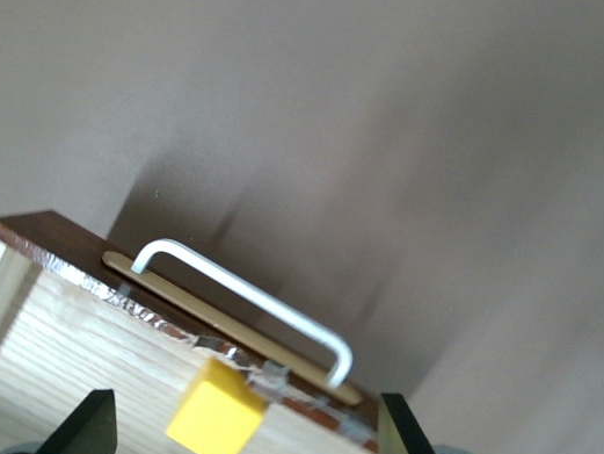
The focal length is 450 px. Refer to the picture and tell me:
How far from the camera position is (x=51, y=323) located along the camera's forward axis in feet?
1.087

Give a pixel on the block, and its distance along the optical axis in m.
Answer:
(216, 423), 0.299 m

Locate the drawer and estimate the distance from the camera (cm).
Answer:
(48, 343), 33.3 cm

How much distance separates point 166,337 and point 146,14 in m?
0.290

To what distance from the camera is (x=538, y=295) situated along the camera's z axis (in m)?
0.467

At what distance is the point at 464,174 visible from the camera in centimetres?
44.3

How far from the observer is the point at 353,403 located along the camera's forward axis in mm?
314

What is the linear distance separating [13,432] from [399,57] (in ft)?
1.518

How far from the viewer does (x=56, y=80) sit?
1.358 feet

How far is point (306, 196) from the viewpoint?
1.450 ft

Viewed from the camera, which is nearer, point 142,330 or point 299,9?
point 142,330

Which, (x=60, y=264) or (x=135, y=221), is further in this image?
(x=135, y=221)

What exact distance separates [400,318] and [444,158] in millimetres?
167

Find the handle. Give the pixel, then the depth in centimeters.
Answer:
(255, 296), 30.5 centimeters

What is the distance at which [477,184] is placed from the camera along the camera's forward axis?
0.445 meters

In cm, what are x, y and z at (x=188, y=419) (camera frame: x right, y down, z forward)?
(-7.8, 13.1, 29.8)

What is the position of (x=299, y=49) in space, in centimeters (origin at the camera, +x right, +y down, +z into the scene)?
(-0.3, -16.3, 41.8)

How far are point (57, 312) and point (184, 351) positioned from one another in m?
0.101

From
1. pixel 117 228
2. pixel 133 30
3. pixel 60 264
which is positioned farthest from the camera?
pixel 117 228

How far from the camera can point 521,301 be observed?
468 millimetres
